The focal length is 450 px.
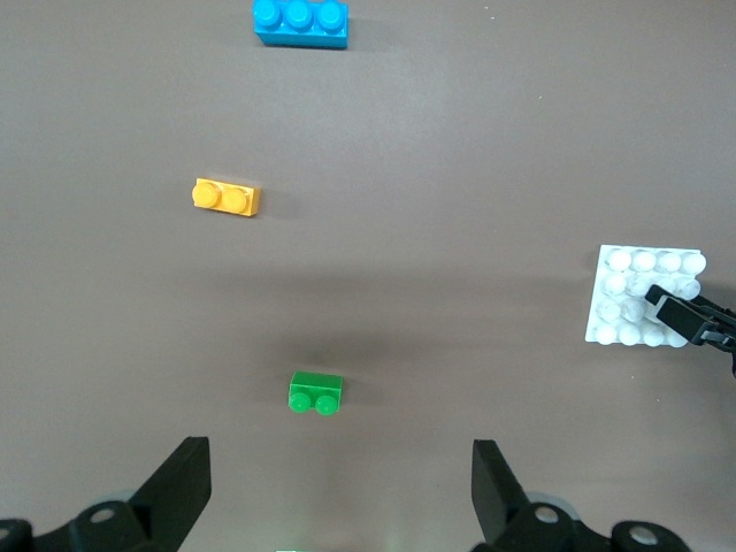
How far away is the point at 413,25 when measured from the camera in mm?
487

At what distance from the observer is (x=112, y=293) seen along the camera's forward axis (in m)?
0.552

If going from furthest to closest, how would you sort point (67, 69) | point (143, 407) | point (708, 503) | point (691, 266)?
point (708, 503) > point (143, 407) > point (691, 266) > point (67, 69)

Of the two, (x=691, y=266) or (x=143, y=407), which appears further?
(x=143, y=407)

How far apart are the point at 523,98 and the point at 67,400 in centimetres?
69.0

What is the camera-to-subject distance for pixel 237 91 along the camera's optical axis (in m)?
0.499

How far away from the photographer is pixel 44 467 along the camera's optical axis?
0.609 m

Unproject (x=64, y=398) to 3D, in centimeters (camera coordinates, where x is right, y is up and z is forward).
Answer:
(-40.6, -15.6, 58.5)

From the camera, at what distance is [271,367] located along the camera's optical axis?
1.908 ft

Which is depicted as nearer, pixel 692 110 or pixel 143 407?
pixel 692 110

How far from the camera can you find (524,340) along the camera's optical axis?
22.93 inches

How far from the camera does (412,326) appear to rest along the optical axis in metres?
0.573

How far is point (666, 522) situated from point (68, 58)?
39.27 inches

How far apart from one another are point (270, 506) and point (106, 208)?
457mm

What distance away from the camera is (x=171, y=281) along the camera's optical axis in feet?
1.806

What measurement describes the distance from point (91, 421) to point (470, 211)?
22.45 inches

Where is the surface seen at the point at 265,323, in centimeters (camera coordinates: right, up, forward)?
(-13.5, -5.4, 56.7)

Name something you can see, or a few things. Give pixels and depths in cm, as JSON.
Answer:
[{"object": "green brick", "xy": [316, 392], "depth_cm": 55.1}]
